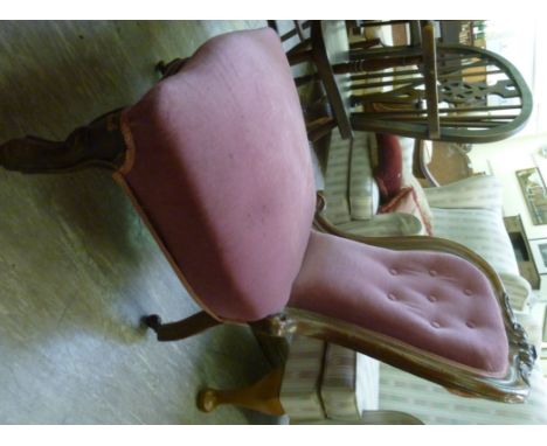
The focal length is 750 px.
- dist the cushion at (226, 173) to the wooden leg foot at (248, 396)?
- 0.848 metres
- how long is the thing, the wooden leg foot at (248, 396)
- 0.213 metres
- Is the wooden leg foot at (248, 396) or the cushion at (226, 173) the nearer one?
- the cushion
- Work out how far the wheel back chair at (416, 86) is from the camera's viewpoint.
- 2.339 metres
